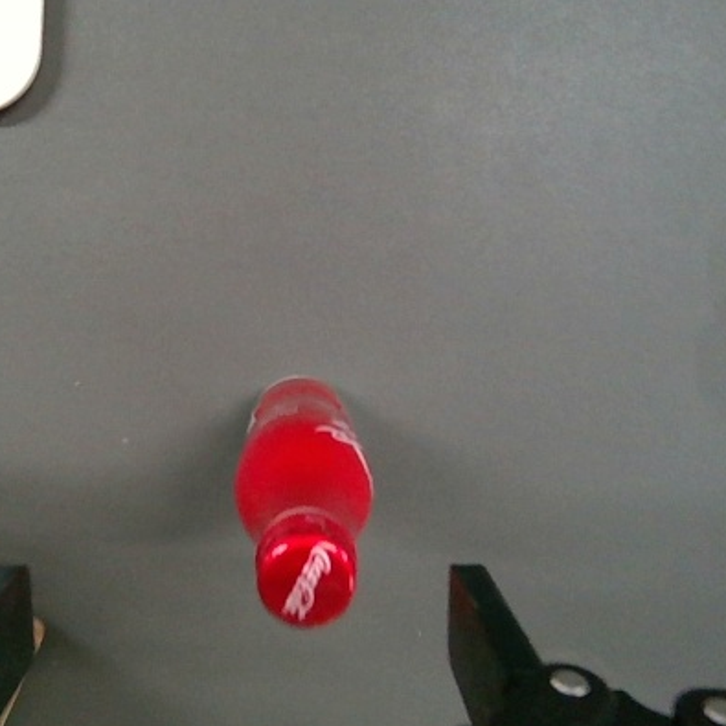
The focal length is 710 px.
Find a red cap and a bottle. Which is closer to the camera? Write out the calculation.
Red cap: pixel (307, 559), depth: about 18.5 cm
Bottle: pixel (302, 473), depth: about 23.4 cm
Depths: 18.5 < 23.4
Closer: red cap
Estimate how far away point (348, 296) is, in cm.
36.3
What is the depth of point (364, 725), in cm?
38.7
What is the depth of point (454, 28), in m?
0.35
